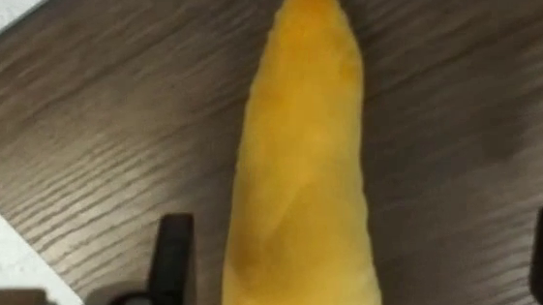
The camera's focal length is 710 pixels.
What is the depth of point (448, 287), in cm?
20.7
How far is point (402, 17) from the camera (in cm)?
16.3
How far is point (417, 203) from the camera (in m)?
0.19
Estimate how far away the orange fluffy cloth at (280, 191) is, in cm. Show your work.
Physical span ~ 3.0 cm
Endpoints: (233, 191), (362, 191)
Span in the image = 362 - 233 = 129 px
Depth = focal length * physical span / span in the image = 710 * 3.0 / 129 = 16.5 cm
